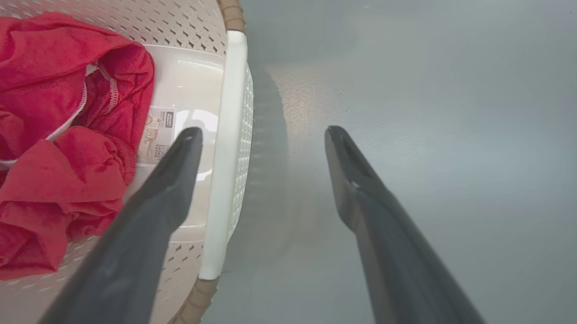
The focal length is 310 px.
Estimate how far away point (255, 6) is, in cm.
31.7
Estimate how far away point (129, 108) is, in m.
0.26
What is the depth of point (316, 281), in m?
0.26
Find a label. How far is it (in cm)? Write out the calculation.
Location: (160, 125)
Endpoints: (150, 165), (166, 106)
Apparent span = √((166 - 150)² + (165 - 106)²) = 61 px
Actual span ≈ 5.2 cm
Distance from the camera = focal length × actual span / apparent span = 310 × 5.2 / 61 = 26.4 cm
